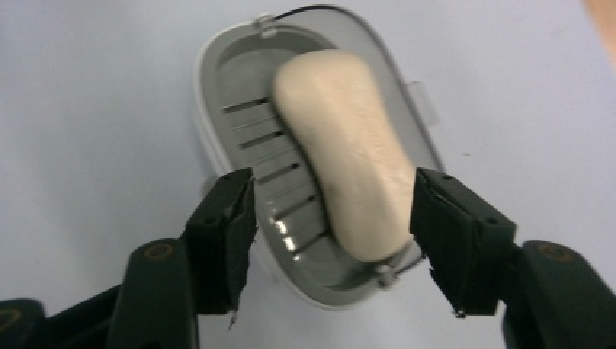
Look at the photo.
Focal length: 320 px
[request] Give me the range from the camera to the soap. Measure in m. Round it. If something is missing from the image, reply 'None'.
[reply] 0.13 m
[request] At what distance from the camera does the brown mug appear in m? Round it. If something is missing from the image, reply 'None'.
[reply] None
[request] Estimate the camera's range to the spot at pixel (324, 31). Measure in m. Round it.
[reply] 0.15 m
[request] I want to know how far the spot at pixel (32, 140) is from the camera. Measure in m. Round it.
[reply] 0.16 m
